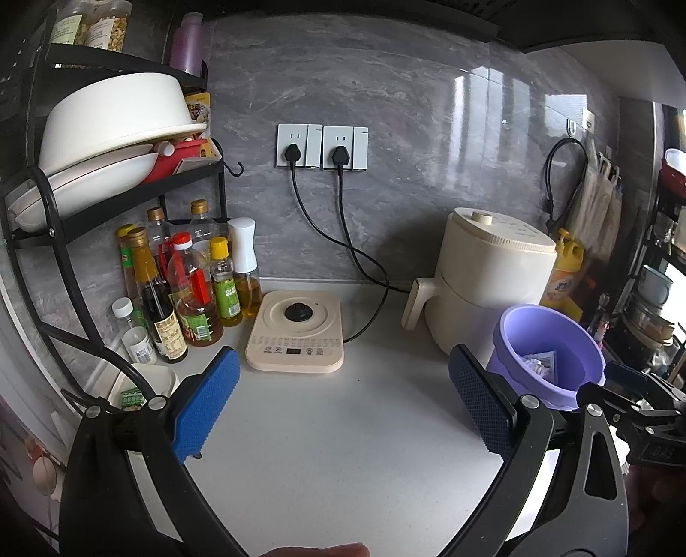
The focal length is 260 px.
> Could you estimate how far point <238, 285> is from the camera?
About 20.0 in
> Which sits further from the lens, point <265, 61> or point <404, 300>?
Point <404, 300>
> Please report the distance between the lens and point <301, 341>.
About 17.8 in
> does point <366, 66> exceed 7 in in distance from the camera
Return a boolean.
True
